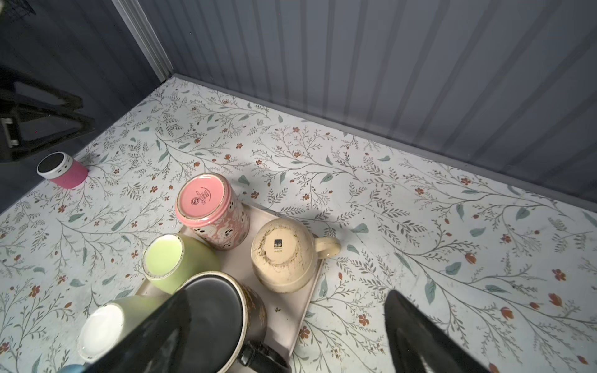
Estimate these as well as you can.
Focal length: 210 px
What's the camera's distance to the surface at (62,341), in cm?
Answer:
33.1 cm.
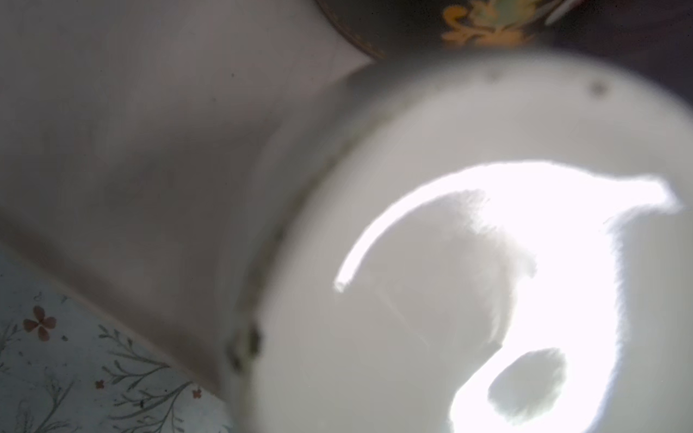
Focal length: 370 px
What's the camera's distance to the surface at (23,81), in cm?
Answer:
12.9 cm.
